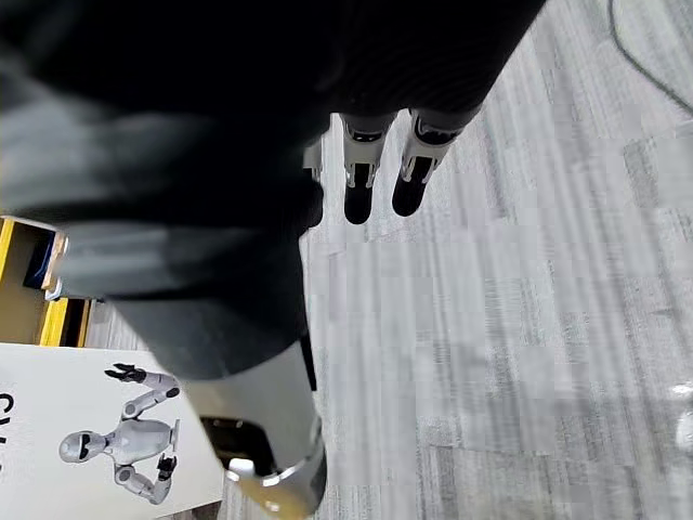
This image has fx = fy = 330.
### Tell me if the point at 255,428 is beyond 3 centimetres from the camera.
yes

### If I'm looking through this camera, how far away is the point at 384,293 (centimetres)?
72.9 centimetres

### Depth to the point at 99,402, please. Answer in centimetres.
79.1 centimetres

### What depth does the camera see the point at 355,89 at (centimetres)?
6.7 centimetres

